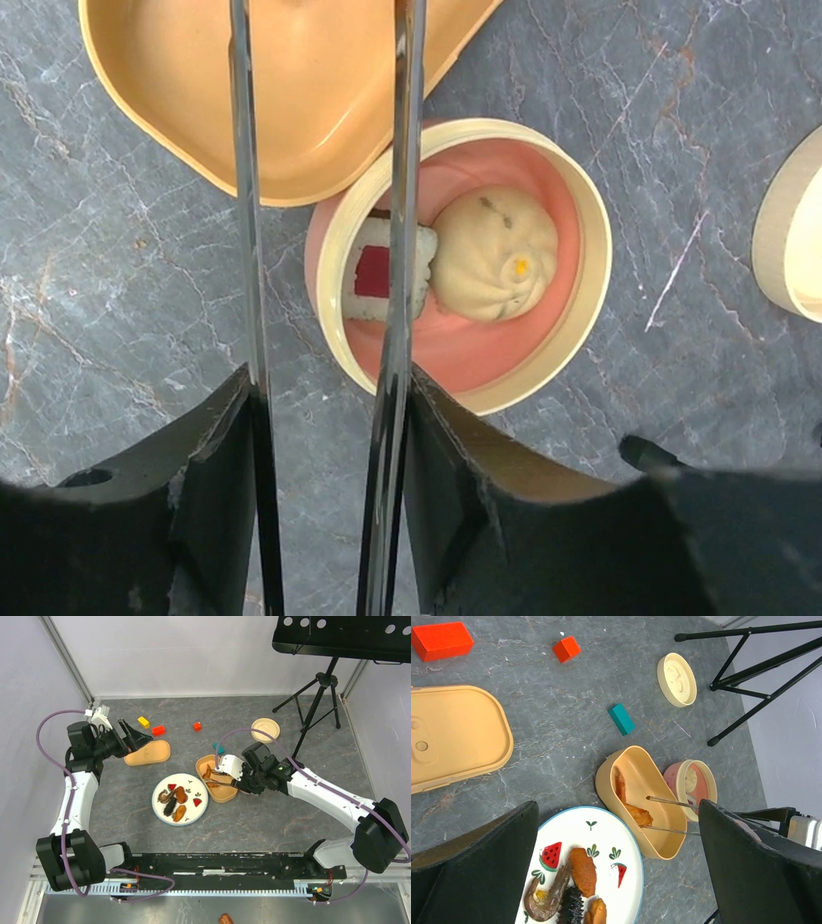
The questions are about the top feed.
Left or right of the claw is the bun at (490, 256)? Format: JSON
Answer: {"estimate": "right"}
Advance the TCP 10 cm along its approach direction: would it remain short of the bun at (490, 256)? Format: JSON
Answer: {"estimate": false}
